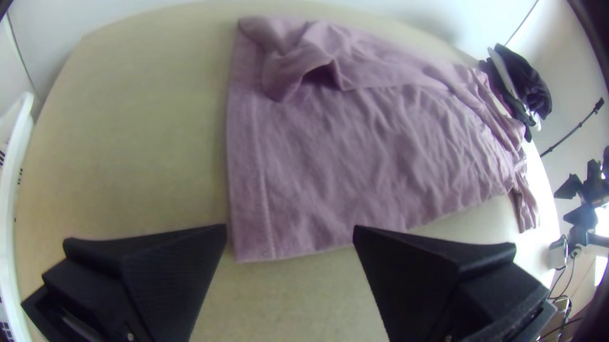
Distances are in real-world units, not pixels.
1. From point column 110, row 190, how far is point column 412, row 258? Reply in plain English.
About 19 centimetres, straight-line.
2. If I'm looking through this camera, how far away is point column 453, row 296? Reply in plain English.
Approximately 4 centimetres.
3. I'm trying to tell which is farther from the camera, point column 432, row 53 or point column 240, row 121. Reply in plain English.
Point column 432, row 53, it's more distant.
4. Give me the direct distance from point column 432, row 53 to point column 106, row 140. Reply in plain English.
I get 54 centimetres.
